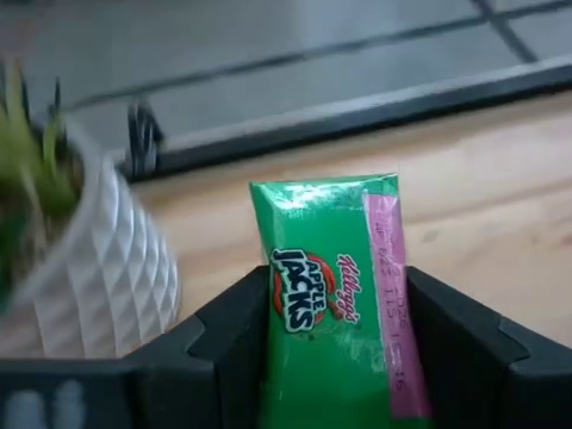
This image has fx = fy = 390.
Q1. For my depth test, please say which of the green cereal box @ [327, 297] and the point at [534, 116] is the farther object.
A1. The point at [534, 116].

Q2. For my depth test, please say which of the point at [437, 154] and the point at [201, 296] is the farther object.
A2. The point at [437, 154].

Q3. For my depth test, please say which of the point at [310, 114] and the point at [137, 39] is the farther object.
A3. The point at [137, 39].

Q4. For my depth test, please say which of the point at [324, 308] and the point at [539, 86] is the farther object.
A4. The point at [539, 86].

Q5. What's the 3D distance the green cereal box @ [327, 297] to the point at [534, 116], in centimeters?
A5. 33.7 cm.

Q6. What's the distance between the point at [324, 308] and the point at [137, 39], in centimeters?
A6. 226.6 cm.

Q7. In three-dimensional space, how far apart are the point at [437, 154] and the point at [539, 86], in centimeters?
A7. 11.7 cm.

